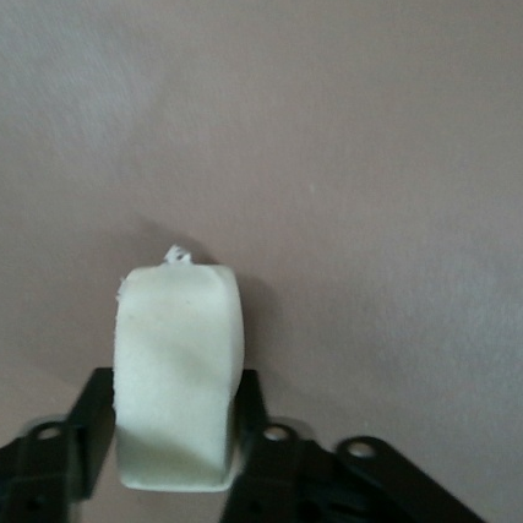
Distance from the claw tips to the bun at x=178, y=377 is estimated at 38 mm.
